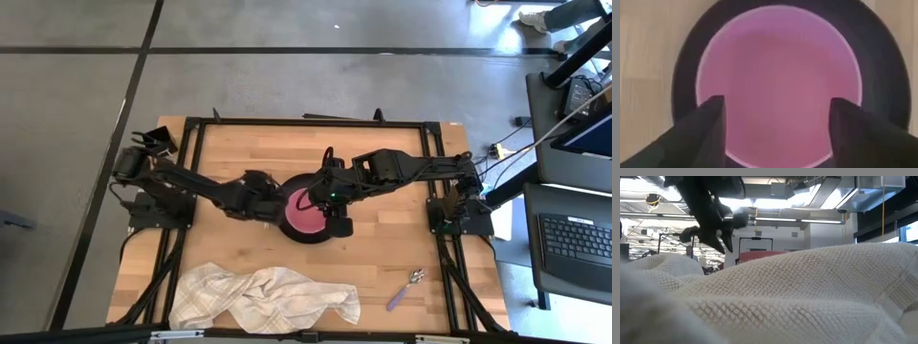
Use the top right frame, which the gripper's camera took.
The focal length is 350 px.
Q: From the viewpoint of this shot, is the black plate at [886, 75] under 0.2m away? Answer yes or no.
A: no
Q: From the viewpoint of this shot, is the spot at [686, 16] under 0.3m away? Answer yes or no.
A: no
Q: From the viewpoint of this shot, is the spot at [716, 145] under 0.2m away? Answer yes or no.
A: yes
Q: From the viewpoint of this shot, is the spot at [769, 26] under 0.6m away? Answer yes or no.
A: yes
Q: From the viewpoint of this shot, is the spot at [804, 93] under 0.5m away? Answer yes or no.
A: yes
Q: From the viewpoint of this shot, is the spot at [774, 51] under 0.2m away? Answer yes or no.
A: no
